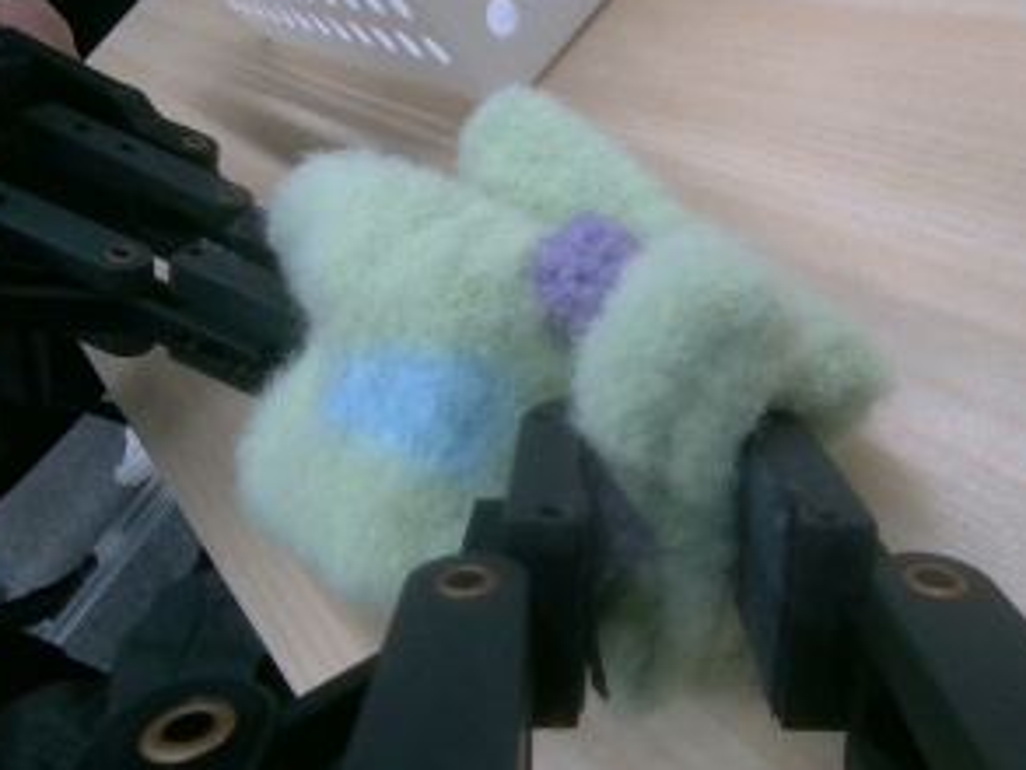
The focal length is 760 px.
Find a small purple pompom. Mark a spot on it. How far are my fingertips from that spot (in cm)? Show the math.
Where the fingertips would meet: pixel (643, 450), depth ≈ 11.2 cm
Small purple pompom: pixel (583, 257), depth ≈ 9.1 cm
Forward = object depth − fingertip depth = 9.1 − 11.2 = -2.1 cm
Right of the fingertips ≈ -0.9 cm
Down from the fingertips ≈ -2.4 cm
Distance = √(forward² + right² + down²) = √((-2.1)² + (-0.9)² + (-2.4)²) = 3.3 cm
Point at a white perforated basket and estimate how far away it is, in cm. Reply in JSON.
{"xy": [474, 40], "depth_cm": 19.3}
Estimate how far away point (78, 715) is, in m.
0.300
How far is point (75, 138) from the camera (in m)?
0.157
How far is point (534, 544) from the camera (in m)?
0.071
